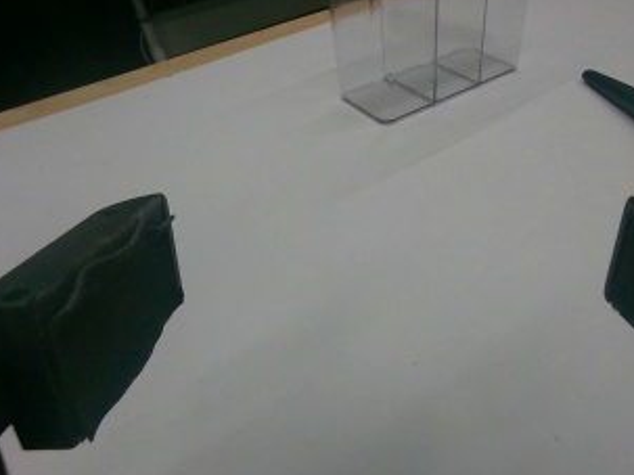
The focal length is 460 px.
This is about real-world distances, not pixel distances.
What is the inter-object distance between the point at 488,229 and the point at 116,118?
30.2 cm

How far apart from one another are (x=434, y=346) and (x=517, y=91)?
0.734ft

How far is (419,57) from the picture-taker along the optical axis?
28.2 centimetres

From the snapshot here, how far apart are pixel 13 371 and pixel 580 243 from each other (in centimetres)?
21.2

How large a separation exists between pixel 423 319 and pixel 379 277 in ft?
0.10

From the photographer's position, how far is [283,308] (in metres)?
0.20

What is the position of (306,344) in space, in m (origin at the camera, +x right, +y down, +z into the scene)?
(-0.004, 0.043, 0.186)

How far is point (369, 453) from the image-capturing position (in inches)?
5.88

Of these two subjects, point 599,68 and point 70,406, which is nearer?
point 70,406

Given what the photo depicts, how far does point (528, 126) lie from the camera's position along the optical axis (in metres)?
0.28

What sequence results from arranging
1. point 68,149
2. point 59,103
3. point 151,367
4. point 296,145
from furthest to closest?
point 59,103
point 68,149
point 296,145
point 151,367

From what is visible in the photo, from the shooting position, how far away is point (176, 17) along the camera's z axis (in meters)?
1.63

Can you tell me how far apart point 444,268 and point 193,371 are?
0.12 meters

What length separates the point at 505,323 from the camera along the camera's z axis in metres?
0.18

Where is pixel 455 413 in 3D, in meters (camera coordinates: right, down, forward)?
(0.048, 0.061, 0.154)

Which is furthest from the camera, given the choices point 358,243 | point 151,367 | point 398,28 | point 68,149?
point 68,149

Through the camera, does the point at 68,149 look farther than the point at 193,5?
No

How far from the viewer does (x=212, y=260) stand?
232 mm

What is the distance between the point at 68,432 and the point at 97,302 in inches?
0.69

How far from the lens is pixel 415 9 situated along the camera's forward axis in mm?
259

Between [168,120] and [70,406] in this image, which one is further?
[168,120]

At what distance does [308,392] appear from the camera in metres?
0.17

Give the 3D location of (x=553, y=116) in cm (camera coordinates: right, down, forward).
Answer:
(15.4, -7.9, 28.1)
